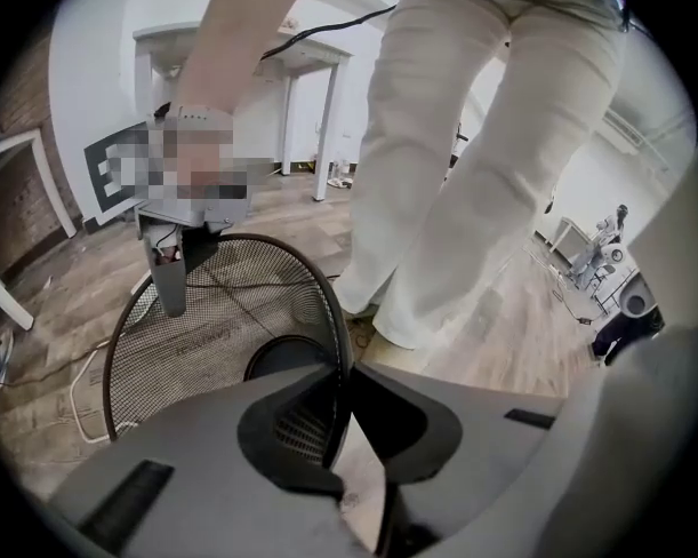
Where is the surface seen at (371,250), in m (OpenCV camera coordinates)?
(0.042, -0.051, 0.312)

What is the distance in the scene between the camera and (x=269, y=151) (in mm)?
980

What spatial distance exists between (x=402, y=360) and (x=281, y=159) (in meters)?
1.43

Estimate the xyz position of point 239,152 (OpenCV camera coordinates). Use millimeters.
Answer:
(-727, -841, 863)

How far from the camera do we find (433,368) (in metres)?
0.42

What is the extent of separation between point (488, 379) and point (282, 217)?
1016mm

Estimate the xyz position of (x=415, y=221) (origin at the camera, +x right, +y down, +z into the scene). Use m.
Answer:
(0.099, -0.086, 0.241)

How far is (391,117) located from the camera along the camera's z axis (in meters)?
0.17

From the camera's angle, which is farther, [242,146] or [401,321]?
[242,146]

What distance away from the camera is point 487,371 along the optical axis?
45.0cm

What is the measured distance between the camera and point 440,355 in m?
0.46

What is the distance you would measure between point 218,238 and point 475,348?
2.404ft

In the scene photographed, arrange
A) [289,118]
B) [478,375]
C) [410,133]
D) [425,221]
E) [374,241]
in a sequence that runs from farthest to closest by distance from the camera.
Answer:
[289,118] → [478,375] → [374,241] → [425,221] → [410,133]

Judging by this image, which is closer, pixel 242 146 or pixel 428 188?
pixel 428 188

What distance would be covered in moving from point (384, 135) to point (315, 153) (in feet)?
4.33

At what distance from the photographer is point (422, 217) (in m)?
0.23

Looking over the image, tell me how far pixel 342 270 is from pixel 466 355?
501 mm

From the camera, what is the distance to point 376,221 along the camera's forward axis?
275mm

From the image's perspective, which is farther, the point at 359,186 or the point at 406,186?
the point at 359,186

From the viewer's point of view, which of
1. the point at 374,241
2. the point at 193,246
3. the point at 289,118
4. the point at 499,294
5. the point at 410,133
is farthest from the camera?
the point at 289,118

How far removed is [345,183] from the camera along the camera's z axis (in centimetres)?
117.2

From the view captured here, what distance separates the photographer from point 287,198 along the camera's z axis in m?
0.87

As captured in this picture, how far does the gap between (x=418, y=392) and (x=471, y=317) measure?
700 mm
